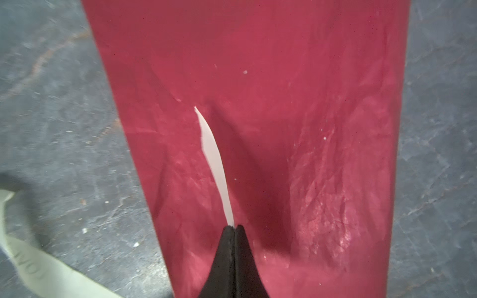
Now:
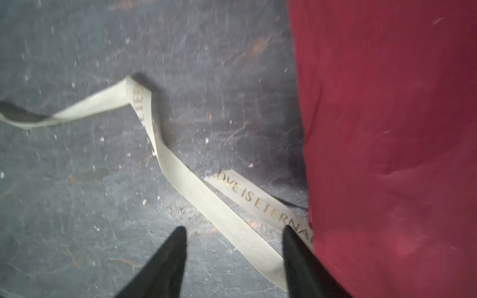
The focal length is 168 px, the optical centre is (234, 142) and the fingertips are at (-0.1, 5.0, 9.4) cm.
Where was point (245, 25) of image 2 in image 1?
[104, 101]
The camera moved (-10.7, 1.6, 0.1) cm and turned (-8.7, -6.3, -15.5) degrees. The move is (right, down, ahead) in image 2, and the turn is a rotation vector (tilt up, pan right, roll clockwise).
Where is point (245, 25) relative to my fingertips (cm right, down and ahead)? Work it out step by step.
Same point in image 1: (104, 101)
Lens distortion: small
With the camera's turn undone = (104, 101) rotated by (8.7, 6.3, 15.5) degrees = (143, 46)
Parallax in x = 143 - 245 = -102 px
Pixels from centre = 143 - 234 = -91 px
Depth = (focal length * move right - pixels from centre * move ahead) / parallax = (168 * (-10.7) - (-91) * 0.1) / (-102) = (-1797.6 - (-9.1)) / (-102) = -1788.5 / (-102) = 17.5 cm
Right of the camera ≈ 1.1 cm
Down from the camera ≈ -11.5 cm
From the fingertips = (right, down, depth) - fingertips = (1.1, -11.5, 17.5) - (-0.1, 5.0, 9.4) = (1.2, -16.5, 8.1) cm
Between the fingers? no
